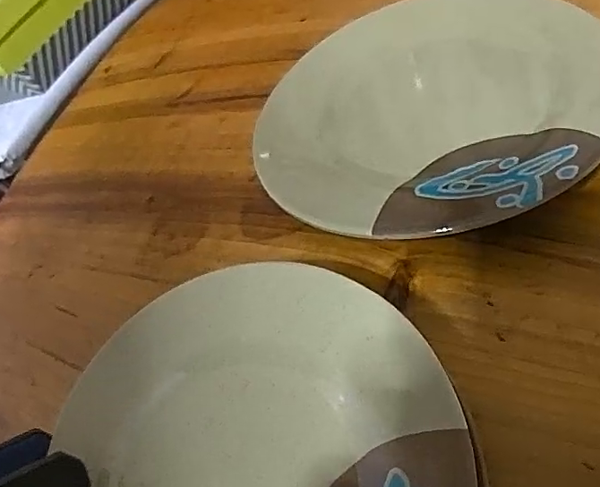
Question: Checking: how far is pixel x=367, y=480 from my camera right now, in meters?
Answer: 0.129 m.

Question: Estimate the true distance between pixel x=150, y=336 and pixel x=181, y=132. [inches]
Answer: 5.7 in.

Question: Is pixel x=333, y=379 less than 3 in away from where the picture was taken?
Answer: No.

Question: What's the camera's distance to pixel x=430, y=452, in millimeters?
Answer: 120 mm.

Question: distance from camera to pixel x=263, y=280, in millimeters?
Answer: 173 mm.

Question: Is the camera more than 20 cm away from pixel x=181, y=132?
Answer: Yes.

